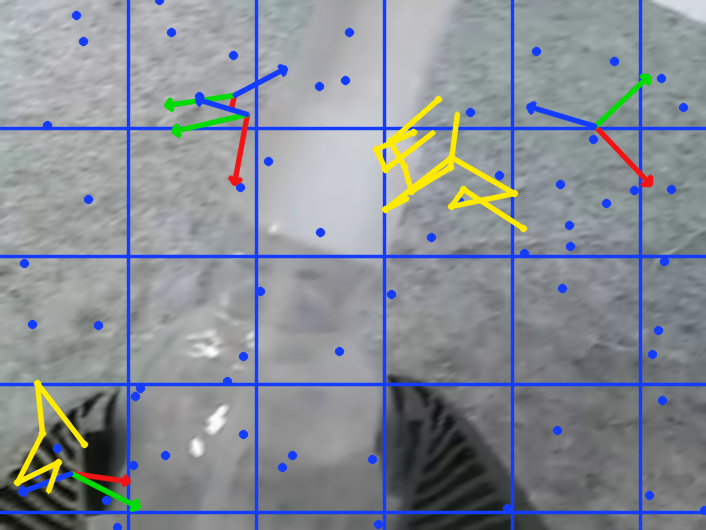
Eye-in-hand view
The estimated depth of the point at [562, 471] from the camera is 25 cm.
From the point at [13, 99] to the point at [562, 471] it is 25 cm.
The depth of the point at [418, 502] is 10 cm.
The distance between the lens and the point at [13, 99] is 31 cm.
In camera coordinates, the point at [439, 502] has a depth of 10 cm.
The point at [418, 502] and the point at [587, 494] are 16 cm apart.
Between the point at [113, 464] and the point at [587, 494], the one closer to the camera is the point at [113, 464].
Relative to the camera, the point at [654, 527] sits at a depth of 24 cm.
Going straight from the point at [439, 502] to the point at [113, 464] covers 5 cm.
